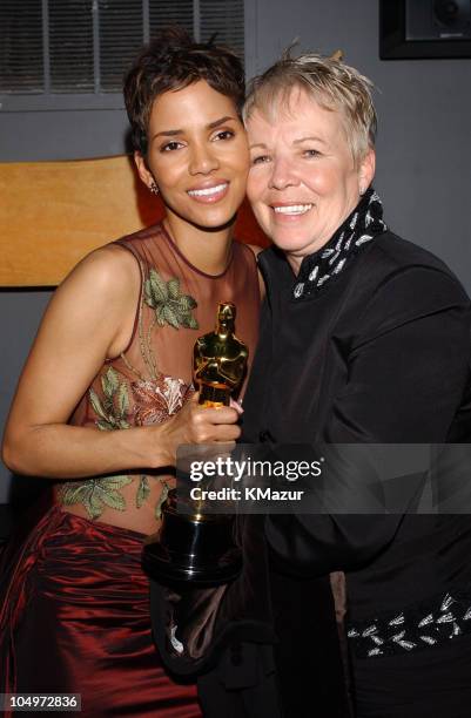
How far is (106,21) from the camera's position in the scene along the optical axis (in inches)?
133

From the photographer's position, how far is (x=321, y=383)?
3.87ft

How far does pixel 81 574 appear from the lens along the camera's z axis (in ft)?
4.78

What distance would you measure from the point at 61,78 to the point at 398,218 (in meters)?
1.53

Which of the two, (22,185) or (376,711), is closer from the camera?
(376,711)

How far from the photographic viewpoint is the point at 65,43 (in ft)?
11.3

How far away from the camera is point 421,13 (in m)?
3.02

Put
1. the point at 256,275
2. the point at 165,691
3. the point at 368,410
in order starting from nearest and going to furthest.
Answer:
the point at 368,410 < the point at 165,691 < the point at 256,275

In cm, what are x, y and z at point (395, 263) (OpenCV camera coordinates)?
(22, -13, 115)

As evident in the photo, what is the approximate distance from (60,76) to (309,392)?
268 cm

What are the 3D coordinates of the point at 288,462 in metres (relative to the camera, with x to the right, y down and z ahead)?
(0.08, 0.15, 1.22)

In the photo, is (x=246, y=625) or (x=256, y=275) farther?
(x=256, y=275)

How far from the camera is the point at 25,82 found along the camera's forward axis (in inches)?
135

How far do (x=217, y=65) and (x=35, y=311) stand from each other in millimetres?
2256

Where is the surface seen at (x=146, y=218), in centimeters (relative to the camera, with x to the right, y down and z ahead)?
(-26, -41, 245)

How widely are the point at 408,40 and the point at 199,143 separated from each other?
194cm

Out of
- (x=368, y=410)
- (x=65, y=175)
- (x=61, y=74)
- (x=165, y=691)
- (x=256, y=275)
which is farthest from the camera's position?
(x=61, y=74)

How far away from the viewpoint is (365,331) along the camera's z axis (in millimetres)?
1108

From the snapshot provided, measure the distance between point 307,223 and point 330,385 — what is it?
32 centimetres

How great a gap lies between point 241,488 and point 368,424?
11.2 inches

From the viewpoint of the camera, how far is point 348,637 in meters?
1.17

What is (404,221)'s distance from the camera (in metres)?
3.55

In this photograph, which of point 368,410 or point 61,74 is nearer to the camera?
point 368,410
